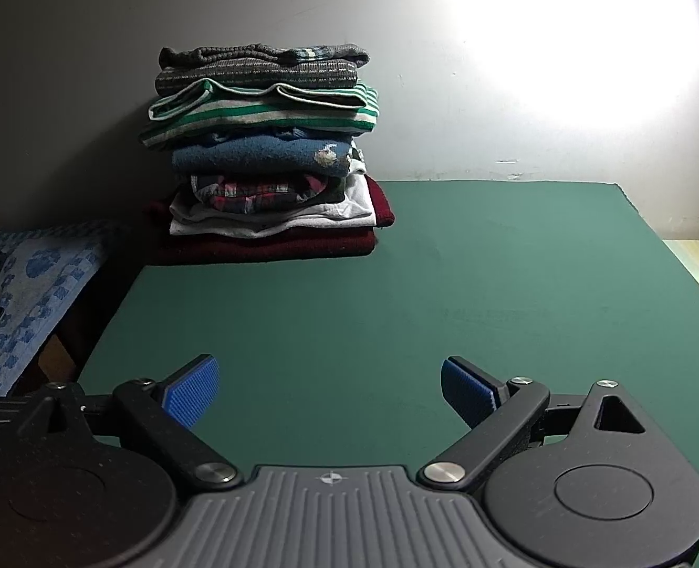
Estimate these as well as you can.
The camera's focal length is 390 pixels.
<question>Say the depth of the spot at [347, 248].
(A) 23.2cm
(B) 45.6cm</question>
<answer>(B)</answer>
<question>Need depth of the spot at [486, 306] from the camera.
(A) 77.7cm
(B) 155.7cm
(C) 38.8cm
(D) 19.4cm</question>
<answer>(C)</answer>
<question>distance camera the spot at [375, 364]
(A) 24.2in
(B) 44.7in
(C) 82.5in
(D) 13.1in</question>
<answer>(D)</answer>
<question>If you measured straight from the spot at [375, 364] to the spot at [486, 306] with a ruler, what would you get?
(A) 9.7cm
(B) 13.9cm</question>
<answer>(B)</answer>
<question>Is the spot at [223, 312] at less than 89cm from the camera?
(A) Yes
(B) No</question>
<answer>(A)</answer>
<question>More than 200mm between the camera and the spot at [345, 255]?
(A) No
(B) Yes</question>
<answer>(B)</answer>
